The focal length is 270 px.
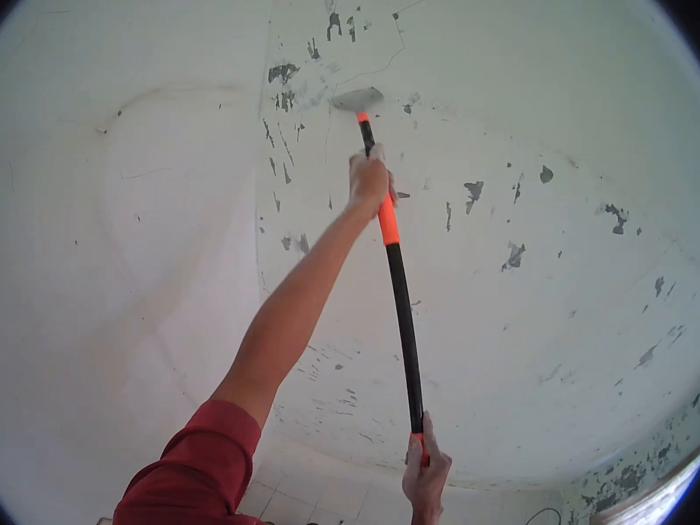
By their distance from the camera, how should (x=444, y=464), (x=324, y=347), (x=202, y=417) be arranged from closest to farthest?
(x=202, y=417) < (x=444, y=464) < (x=324, y=347)

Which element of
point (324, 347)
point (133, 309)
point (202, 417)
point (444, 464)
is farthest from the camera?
point (324, 347)

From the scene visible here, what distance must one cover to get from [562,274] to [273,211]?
0.733 metres

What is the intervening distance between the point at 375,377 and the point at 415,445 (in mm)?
570

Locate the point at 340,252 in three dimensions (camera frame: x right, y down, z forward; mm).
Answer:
(-12, -13, 363)

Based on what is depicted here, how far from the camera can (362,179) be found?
0.381 m

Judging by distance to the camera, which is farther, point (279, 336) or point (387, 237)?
point (387, 237)

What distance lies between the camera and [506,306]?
1.920 ft

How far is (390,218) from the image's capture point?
1.315ft

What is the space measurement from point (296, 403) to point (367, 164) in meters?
1.259

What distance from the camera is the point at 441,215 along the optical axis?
53.1 cm

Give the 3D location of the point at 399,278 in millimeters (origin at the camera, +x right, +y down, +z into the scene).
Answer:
(72, 24, 393)

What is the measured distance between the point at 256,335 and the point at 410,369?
0.223 meters

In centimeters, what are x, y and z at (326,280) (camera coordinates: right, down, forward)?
(-3.1, 2.3, 35.3)

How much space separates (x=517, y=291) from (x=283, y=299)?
53.6cm

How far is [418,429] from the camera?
343 millimetres

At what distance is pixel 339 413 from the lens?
3.741ft

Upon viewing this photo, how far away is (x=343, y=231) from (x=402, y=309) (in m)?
0.142

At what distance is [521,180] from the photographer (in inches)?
17.16

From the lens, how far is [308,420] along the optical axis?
130.9 centimetres

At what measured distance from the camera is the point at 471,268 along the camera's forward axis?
56.3 centimetres

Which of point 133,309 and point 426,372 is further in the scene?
point 426,372

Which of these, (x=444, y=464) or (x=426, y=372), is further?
(x=426, y=372)
